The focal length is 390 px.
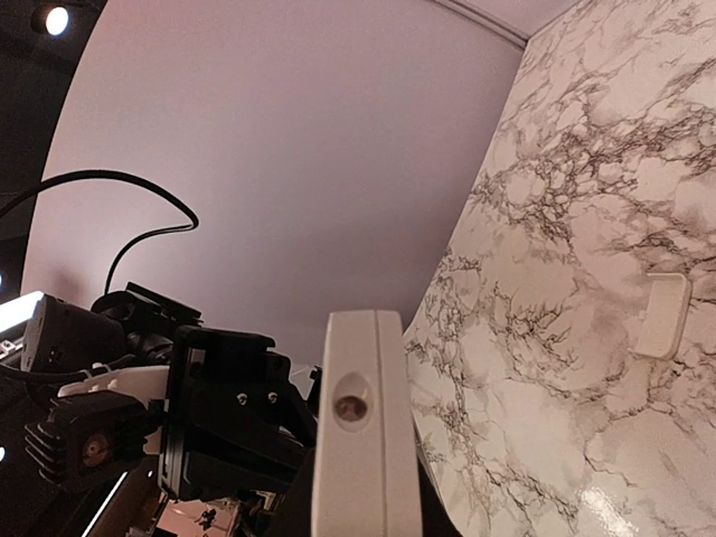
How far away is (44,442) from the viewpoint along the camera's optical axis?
0.099 m

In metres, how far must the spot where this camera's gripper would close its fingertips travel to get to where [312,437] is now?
0.087

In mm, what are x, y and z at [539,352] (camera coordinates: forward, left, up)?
(318, -174, -80)

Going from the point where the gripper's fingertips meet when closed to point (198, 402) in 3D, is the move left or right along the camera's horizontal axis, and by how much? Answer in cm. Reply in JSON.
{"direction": "left", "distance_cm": 7.3}

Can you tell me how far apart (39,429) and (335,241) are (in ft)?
2.218

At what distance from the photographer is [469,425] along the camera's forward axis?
377mm

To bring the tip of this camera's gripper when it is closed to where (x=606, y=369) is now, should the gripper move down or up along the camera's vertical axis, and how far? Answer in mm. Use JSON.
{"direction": "down", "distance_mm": 24}

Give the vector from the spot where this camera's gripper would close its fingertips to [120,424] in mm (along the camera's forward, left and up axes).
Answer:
(38, 98, -15)

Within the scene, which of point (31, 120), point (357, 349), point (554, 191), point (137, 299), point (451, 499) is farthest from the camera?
point (31, 120)

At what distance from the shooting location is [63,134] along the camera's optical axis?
697 millimetres

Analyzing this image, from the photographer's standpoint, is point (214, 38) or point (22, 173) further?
point (22, 173)

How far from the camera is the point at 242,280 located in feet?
2.527

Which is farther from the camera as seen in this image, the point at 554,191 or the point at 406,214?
the point at 406,214

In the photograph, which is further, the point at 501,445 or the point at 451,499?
the point at 451,499

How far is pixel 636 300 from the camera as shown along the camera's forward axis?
0.736ft

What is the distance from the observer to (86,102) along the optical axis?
68.7cm

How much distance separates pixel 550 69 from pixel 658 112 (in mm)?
304

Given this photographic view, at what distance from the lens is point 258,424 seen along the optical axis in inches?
6.27

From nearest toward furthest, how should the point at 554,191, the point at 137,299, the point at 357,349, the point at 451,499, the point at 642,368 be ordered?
the point at 357,349, the point at 642,368, the point at 137,299, the point at 451,499, the point at 554,191

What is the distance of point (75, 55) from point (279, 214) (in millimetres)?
2689

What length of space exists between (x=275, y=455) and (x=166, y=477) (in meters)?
0.077

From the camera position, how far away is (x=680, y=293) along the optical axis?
184mm

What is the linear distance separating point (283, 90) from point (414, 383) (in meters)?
0.598

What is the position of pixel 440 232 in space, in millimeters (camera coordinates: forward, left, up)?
(764, -184, 68)

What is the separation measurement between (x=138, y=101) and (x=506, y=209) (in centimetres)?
75.4

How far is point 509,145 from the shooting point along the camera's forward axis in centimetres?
56.8

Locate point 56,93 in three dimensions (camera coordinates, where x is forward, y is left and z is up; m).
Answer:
(2.067, 2.151, 1.266)
